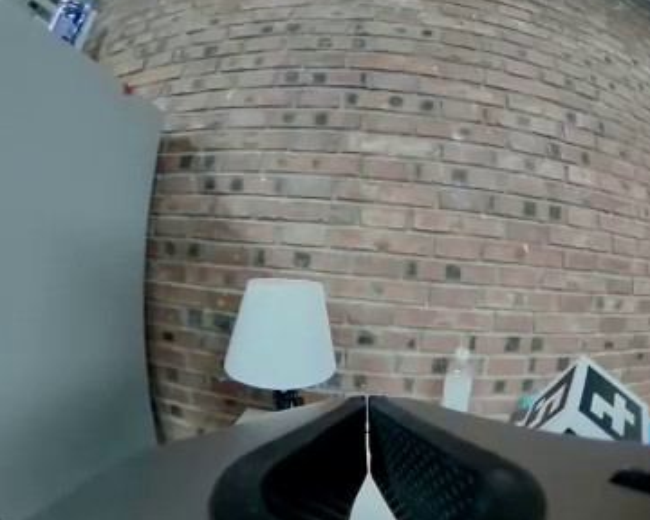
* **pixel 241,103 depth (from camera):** 67.1 centimetres
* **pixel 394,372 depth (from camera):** 62.4 centimetres
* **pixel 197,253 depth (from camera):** 69.0 centimetres
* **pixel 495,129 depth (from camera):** 57.8 centimetres
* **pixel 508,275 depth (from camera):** 58.1 centimetres
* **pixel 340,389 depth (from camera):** 64.2 centimetres
